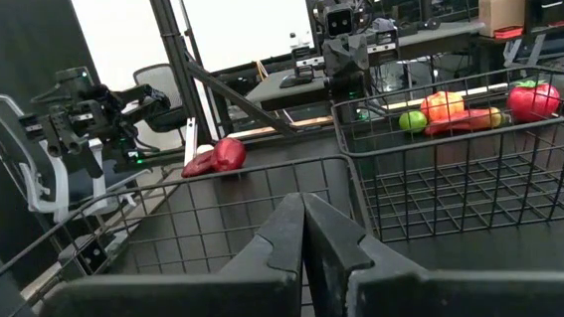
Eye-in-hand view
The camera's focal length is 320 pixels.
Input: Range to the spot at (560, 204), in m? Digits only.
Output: 0.359
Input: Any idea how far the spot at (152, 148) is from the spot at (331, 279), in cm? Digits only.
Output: 102.1
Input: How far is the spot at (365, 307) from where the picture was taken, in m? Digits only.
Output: 0.054
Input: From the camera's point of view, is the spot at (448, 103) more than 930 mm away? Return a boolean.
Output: False
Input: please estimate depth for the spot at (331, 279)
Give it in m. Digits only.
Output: 0.072
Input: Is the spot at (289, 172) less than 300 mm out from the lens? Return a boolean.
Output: False
